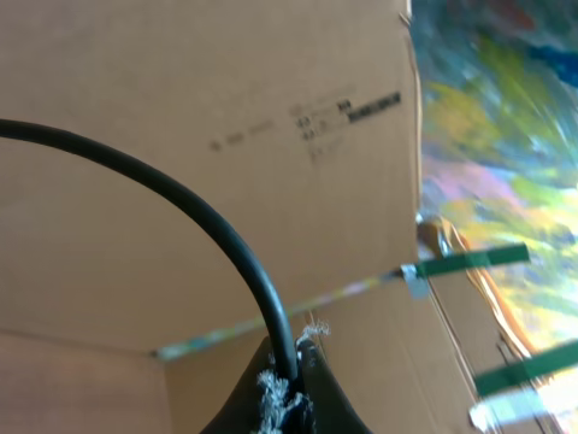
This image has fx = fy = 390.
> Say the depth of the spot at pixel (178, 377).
106.8 centimetres
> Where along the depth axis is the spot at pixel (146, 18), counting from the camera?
29.2 centimetres
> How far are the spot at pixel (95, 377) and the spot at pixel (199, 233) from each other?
49.3 centimetres
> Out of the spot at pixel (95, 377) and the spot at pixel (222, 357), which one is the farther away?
The spot at pixel (222, 357)
